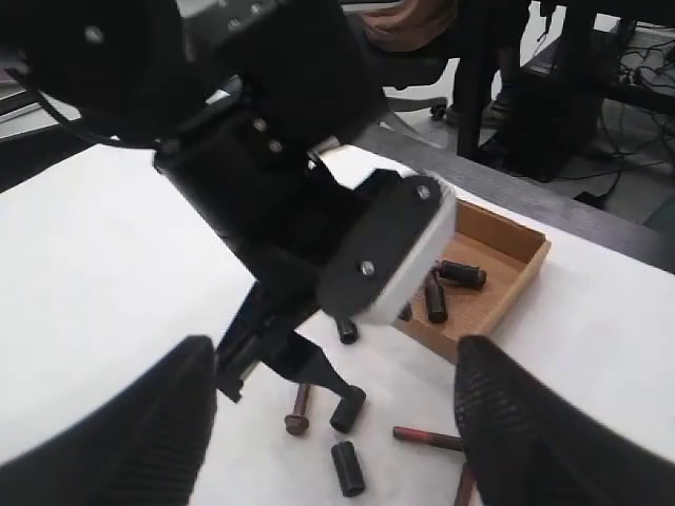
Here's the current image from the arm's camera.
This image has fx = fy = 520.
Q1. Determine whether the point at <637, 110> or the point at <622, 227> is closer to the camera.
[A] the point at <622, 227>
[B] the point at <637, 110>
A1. [A] the point at <622, 227>

